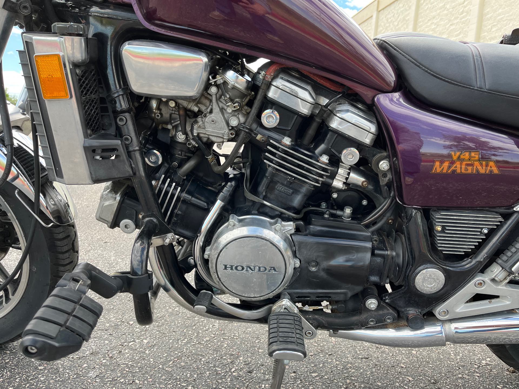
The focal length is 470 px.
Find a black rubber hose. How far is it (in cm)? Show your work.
Location: (244, 128)
Endpoints: (221, 173), (269, 80)
Size in the image = √((269 - 221)² + (173 - 80)²) = 105 px
True size ≈ 18.7 cm
Distance = focal length × true size / size in the image = 470 × 18.7 / 105 = 83.7 cm
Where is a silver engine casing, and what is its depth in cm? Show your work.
Location: (253, 256)
Endpoints: (210, 271), (293, 244)
Size in the image = √((293 - 210)² + (271 - 244)²) = 87 px
True size ≈ 15.9 cm
Distance = focal length × true size / size in the image = 470 × 15.9 / 87 = 85.9 cm
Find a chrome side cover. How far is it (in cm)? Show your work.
Location: (164, 69)
Endpoints: (122, 60), (208, 77)
Size in the image = √((208 - 122)² + (77 - 60)²) = 88 px
True size ≈ 14.4 cm
Distance = focal length × true size / size in the image = 470 × 14.4 / 88 = 76.9 cm
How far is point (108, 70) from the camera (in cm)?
81.4
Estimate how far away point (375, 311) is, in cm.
92.0
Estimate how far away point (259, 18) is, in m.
0.751
